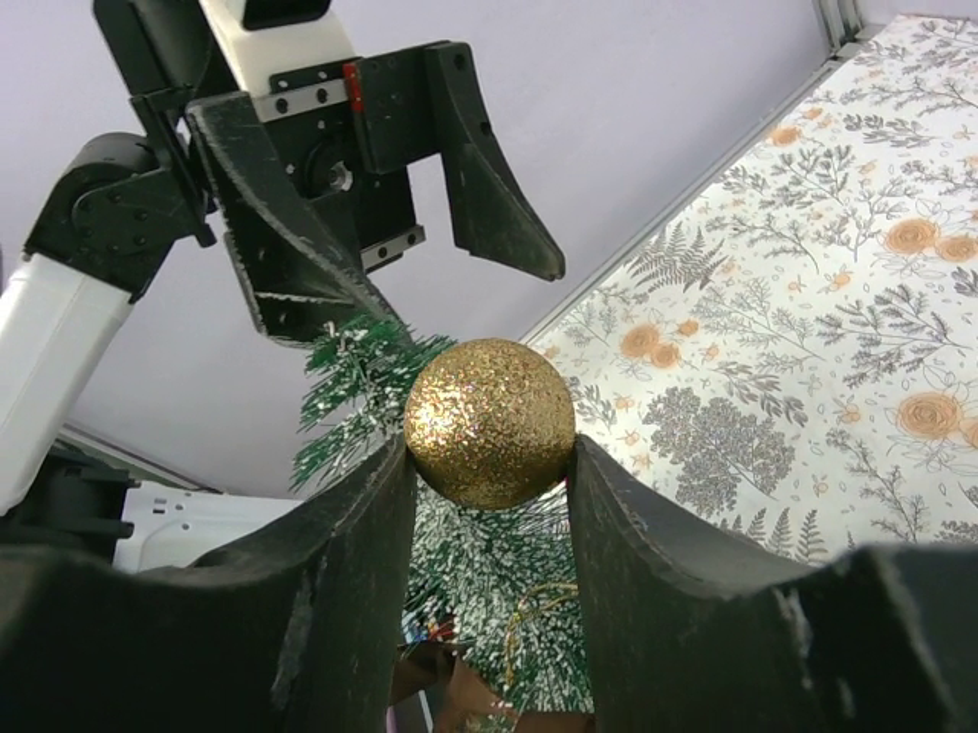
What depth would a depth sensor at the camera report for the gold glitter bauble at (491, 431)? Answer in centimeters. Roughly is fine. Use a full sentence. Answer: The distance from the camera to the gold glitter bauble at (491, 431) is 12 cm.
